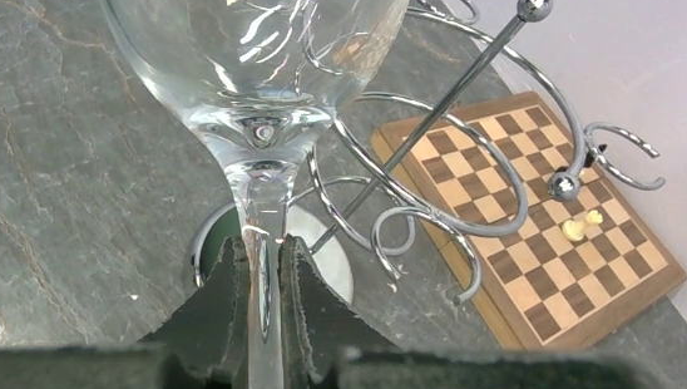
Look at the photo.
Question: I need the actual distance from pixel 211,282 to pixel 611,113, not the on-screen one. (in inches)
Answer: 27.7 in

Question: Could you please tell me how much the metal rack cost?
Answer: Sorry, the photo can't show its price.

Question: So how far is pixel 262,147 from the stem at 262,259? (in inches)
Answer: 1.0 in

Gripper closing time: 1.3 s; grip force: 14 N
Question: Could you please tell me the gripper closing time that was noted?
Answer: 1.3 s

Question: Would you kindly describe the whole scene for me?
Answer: A gripper is holding a clear stemmed glass by its stem above a dark grey, veined surface. Behind it is a shiny metal rack with curled arms, and to the right is a brown and tan chessboard with a pale chess piece on it. A pale wall is visible at the upper right.

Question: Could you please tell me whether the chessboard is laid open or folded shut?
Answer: Laid open.

